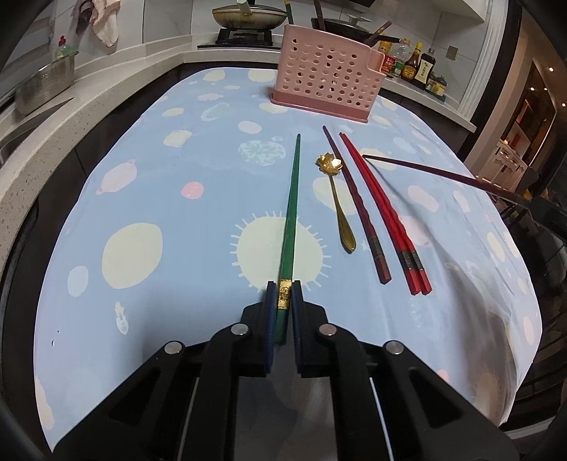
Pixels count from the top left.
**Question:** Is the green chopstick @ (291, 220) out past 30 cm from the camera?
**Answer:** no

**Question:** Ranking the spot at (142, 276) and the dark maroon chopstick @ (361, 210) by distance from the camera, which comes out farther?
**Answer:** the dark maroon chopstick @ (361, 210)

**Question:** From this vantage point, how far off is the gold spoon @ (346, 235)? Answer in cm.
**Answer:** 16.7 cm

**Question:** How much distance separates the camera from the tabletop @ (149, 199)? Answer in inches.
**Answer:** 6.1 in

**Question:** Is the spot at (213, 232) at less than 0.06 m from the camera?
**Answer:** no

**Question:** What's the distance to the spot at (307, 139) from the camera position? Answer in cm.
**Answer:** 25.7 cm

